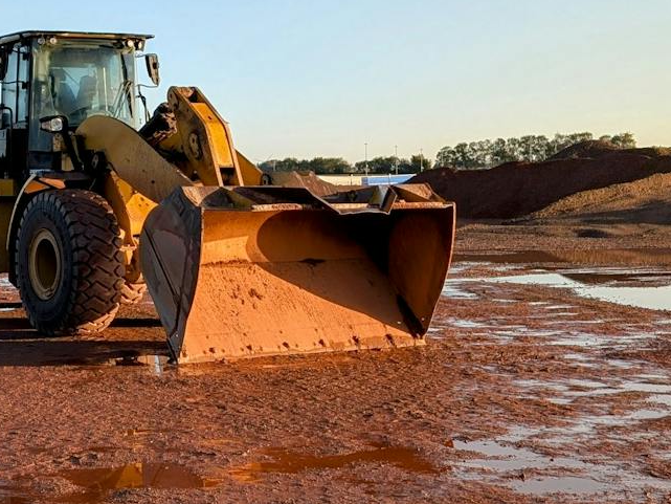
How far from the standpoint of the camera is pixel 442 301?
651 inches

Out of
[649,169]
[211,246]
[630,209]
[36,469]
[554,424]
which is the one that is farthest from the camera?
[649,169]

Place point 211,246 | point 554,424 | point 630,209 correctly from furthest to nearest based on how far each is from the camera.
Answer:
1. point 630,209
2. point 211,246
3. point 554,424

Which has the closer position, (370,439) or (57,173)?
(370,439)

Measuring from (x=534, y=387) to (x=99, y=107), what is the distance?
5538 millimetres

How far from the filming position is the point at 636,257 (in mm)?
26954

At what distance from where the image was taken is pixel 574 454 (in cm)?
742

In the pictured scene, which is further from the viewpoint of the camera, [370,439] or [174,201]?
[174,201]

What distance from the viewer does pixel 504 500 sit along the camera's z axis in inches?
249

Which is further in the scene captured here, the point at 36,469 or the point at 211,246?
the point at 211,246

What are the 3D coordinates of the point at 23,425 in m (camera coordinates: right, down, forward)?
(-1.99, 1.11, 7.93)

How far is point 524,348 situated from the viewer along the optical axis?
39.3ft

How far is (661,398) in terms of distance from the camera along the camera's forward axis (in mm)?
9354

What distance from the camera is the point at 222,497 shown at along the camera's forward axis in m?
6.26

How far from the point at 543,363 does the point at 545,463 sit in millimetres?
3941

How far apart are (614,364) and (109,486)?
5774mm

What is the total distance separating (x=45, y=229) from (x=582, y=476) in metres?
6.13

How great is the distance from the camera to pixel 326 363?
10.6 metres

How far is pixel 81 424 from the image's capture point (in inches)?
315

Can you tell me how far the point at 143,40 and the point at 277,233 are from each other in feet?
11.3

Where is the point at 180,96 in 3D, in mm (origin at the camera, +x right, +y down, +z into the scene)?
(-1375, -1370, 11125)

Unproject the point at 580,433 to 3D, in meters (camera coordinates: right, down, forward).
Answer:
(1.46, 1.10, 8.04)

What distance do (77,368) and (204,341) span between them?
1111 millimetres
